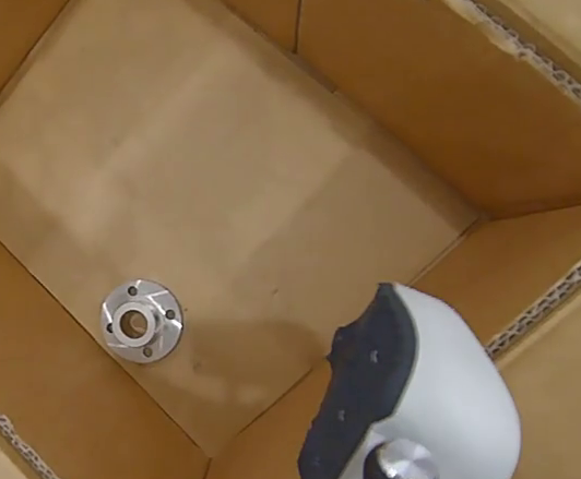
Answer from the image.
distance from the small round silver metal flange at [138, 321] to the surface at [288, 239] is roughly 11 cm
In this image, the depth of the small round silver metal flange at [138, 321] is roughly 34 cm.
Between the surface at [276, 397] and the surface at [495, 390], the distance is 26 cm.
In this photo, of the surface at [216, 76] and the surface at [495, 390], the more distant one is the surface at [216, 76].
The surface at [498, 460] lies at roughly 9 cm from the camera.
